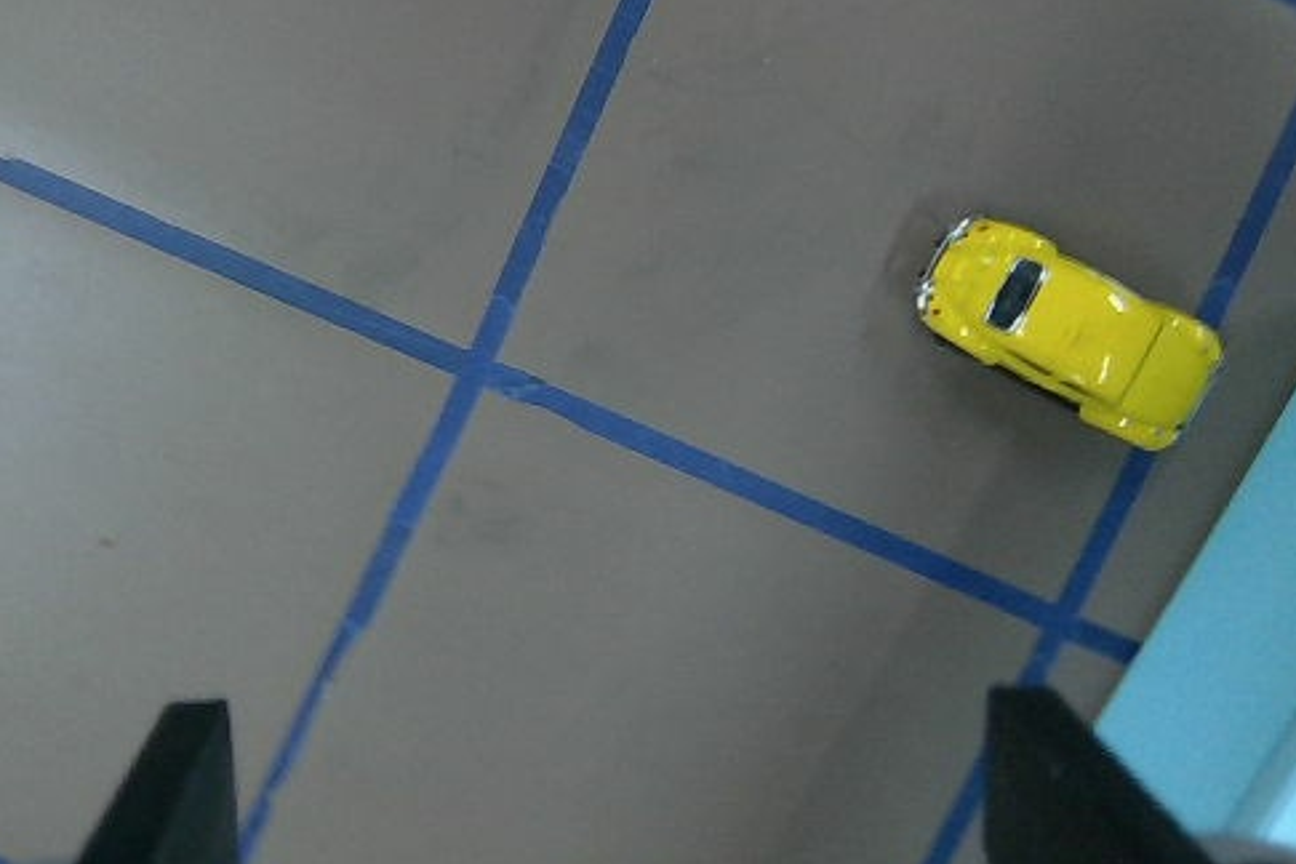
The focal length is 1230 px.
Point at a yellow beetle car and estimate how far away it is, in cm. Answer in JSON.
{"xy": [1004, 297], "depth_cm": 41.9}
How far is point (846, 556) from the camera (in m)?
0.455
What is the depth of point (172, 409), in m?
0.439
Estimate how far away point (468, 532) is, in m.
0.448
